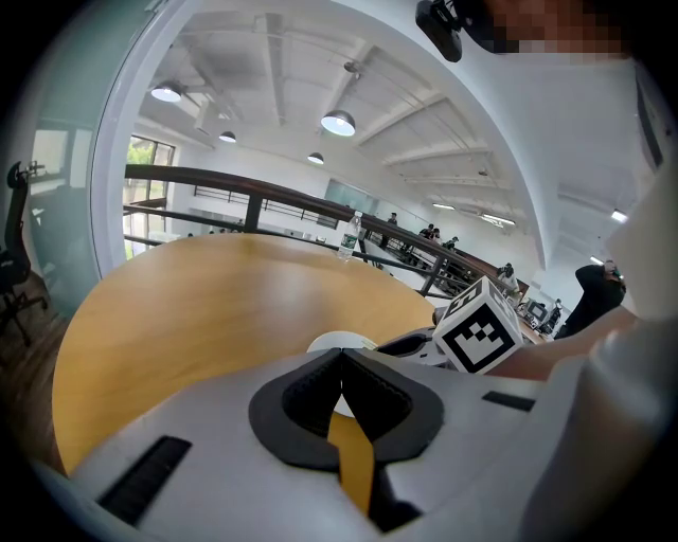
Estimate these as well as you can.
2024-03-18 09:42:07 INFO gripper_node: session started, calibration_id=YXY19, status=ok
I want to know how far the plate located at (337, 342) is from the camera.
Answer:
approximately 0.264 metres
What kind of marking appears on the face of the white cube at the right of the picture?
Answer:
The cube bears a black and white square fiducial marker with a blocky pattern.
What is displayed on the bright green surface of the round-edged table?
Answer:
The table is light brown, not green.
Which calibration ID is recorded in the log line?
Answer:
The calibration ID recorded in the log line is YXY19.
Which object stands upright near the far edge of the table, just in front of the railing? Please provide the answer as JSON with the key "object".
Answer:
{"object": "clear plastic bottle"}
